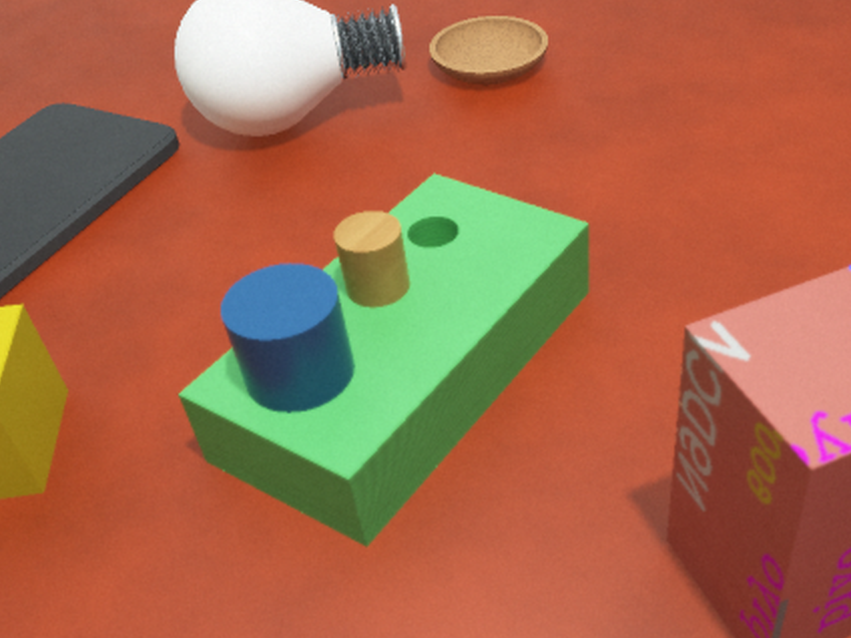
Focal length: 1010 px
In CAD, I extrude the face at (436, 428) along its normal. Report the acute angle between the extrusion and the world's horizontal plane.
0°
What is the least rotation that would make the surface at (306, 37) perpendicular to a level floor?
35°
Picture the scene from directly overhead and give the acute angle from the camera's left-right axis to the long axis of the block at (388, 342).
54°
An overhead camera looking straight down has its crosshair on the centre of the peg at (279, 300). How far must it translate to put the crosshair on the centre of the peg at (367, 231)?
3.9 centimetres
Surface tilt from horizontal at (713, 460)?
90°
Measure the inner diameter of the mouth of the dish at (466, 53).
4.6 centimetres
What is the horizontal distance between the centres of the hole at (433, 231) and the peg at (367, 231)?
2.9 centimetres
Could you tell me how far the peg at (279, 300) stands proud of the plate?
2.6 centimetres
